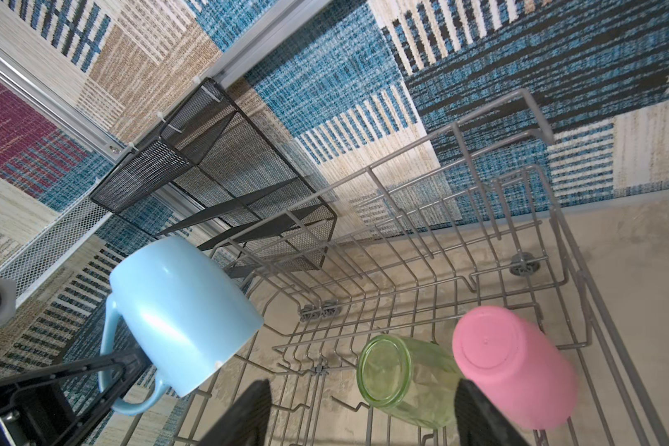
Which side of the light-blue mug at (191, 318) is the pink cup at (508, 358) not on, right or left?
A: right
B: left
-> B
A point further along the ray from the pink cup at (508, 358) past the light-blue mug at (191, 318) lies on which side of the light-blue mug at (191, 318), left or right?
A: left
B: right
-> A
